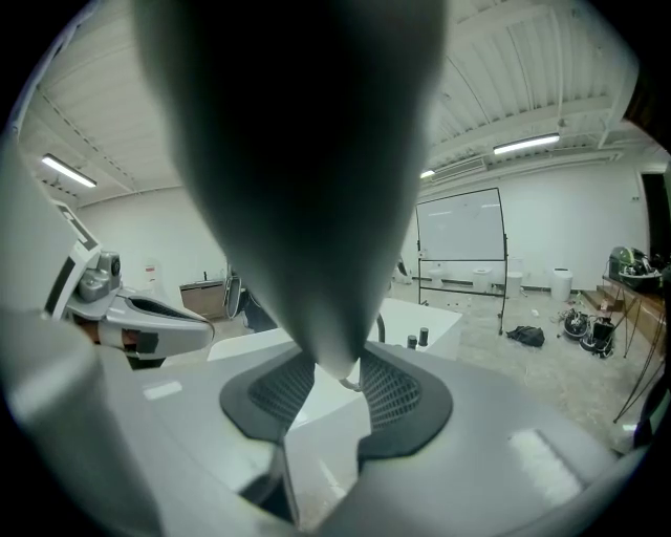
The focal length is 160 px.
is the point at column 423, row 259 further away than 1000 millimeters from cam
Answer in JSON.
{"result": true}

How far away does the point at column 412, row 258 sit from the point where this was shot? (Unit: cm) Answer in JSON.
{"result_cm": 426.3}

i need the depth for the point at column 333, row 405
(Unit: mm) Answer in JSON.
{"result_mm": 409}

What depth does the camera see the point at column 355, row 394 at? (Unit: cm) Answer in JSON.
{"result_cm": 44.2}

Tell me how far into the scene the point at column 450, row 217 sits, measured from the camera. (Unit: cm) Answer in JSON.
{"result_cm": 181.6}

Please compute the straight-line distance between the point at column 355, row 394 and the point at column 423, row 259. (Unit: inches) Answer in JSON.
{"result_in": 85.8}

